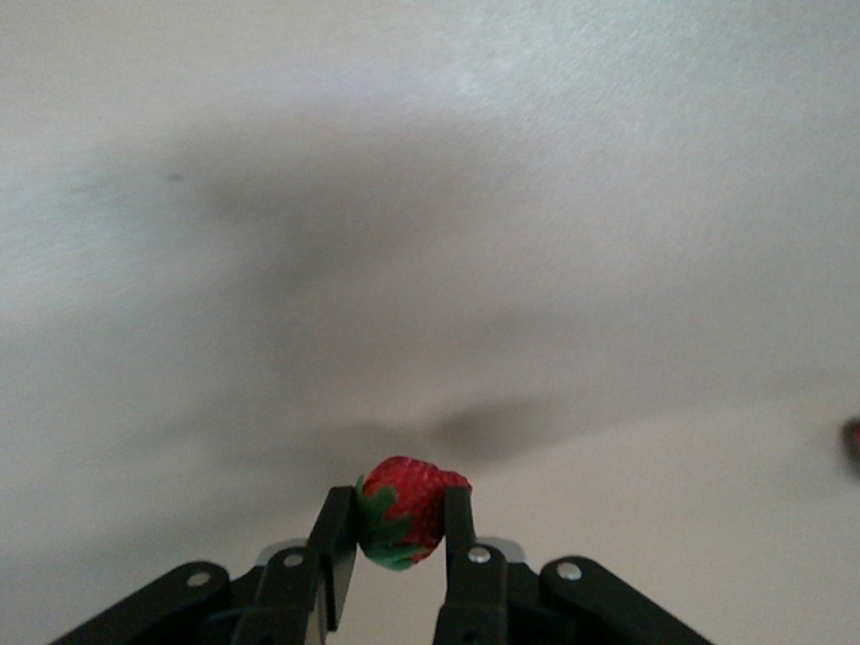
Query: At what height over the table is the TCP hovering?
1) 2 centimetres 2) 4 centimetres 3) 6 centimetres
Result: 2
